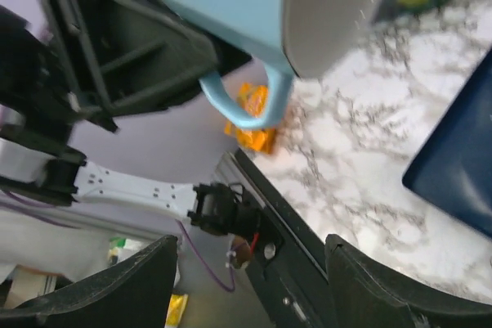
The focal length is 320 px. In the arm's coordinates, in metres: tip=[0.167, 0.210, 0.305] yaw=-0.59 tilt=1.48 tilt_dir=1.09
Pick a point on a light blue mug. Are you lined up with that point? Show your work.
Light blue mug: pixel (298, 37)
Going straight down, the gripper lands at: (485, 318)
Error right in the image ~ 0.065 m (measured in the arm's xy plane; from this camera angle, the point appears left of the landing spot)
Error up in the image ~ 0.050 m
Image right, in the arm's axes = (cos(yaw), sin(yaw)) = (cos(-0.59), sin(-0.59)) = (0.831, -0.556)
Image up, in the arm's axes = (-sin(yaw), cos(yaw)) = (0.556, 0.831)
Move = error right * image right + error up * image up = 0.065 * (0.831, -0.556) + 0.050 * (0.556, 0.831) = (0.082, 0.005) m
Goal = tip + move = (0.167, 0.210) + (0.082, 0.005) = (0.249, 0.215) m
Length of the move = sqrt(0.082**2 + 0.005**2) = 0.082 m
Lined up (within 0.02 m)? 0.082 >= 0.02, so no
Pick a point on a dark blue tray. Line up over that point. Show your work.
Dark blue tray: pixel (466, 171)
Going straight down, the gripper lands at: (485, 318)
Error right in the image ~ 0.035 m (measured in the arm's xy plane; from this camera angle, the point appears left of the landing spot)
Error up in the image ~ 0.154 m
Image right, in the arm's axes = (cos(yaw), sin(yaw)) = (cos(-0.59), sin(-0.59)) = (0.831, -0.556)
Image up, in the arm's axes = (-sin(yaw), cos(yaw)) = (0.556, 0.831)
Move = error right * image right + error up * image up = 0.035 * (0.831, -0.556) + 0.154 * (0.556, 0.831) = (0.115, 0.109) m
Goal = tip + move = (0.167, 0.210) + (0.115, 0.109) = (0.282, 0.319) m
Length of the move = sqrt(0.115**2 + 0.109**2) = 0.158 m
Lined up before moving (within 0.02 m)? 0.158 >= 0.02, so no
